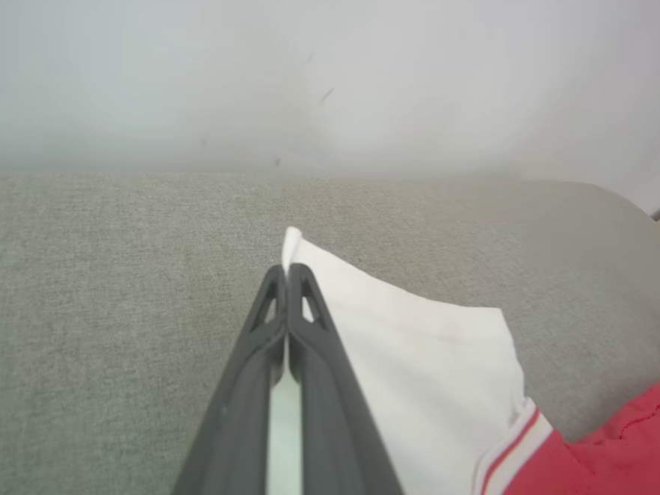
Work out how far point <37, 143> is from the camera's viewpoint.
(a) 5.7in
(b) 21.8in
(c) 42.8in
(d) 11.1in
(d) 11.1in
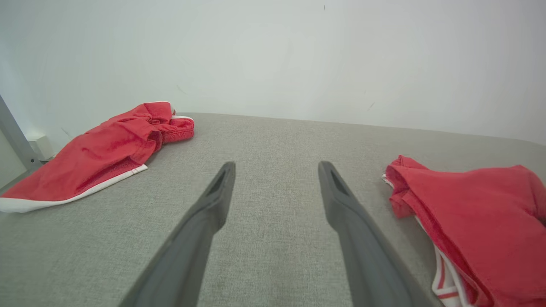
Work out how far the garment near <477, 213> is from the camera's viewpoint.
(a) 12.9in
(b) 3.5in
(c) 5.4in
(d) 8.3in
(d) 8.3in
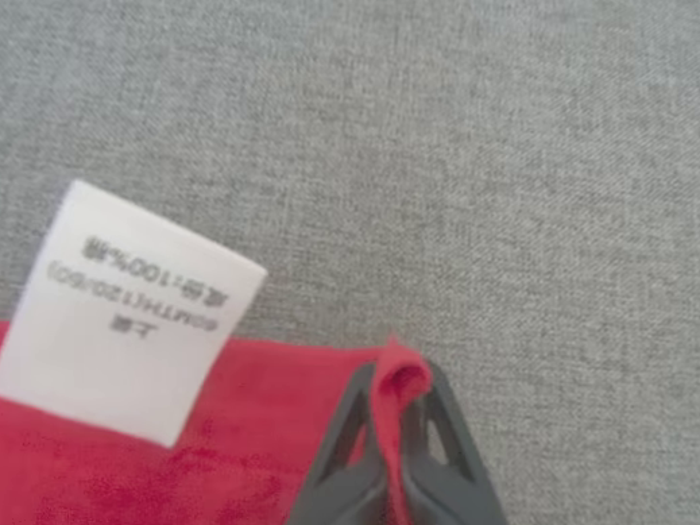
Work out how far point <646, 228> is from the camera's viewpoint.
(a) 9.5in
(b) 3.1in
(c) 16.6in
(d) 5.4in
(d) 5.4in
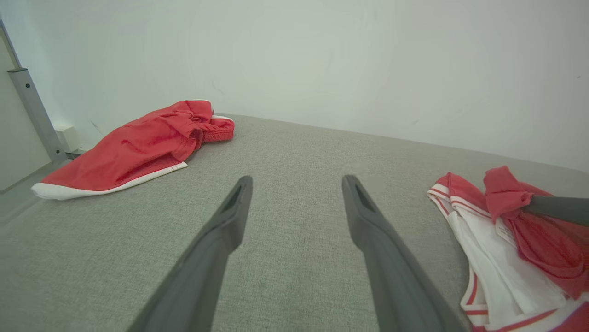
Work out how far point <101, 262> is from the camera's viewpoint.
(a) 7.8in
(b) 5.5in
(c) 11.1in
(a) 7.8in
